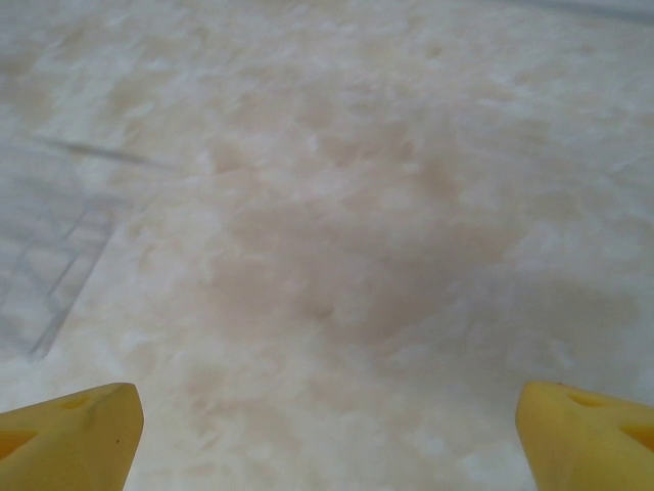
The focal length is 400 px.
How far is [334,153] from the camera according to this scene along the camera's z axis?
1.030 ft

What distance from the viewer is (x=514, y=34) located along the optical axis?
363 mm

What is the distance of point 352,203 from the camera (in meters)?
0.293

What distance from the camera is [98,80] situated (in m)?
0.370

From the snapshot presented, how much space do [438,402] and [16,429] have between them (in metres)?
0.209

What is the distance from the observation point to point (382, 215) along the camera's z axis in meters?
0.287

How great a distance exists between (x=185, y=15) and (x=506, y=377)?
1.427 feet

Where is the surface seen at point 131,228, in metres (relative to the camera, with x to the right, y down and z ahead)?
(-0.145, -0.016, 0.296)

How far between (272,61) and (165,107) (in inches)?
4.11

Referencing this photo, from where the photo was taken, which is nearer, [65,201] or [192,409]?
[192,409]

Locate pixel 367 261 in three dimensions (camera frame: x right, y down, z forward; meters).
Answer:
(0.027, 0.008, 0.272)

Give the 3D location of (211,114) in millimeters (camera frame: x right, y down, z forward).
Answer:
(-99, -116, 341)

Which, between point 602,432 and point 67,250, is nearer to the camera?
point 602,432

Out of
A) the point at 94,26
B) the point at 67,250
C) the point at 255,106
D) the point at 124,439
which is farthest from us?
the point at 94,26

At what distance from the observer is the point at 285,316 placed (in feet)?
0.851

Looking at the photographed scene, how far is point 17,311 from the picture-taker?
0.272 meters

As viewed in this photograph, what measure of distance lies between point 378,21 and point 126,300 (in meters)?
0.331

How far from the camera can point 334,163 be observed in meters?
0.310

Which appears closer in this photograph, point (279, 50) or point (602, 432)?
point (602, 432)

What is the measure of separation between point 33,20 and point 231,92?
0.835 ft

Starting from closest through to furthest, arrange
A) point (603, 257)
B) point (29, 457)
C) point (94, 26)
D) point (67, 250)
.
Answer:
point (29, 457) < point (603, 257) < point (67, 250) < point (94, 26)

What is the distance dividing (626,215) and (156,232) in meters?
0.333

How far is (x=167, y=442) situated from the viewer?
0.756ft
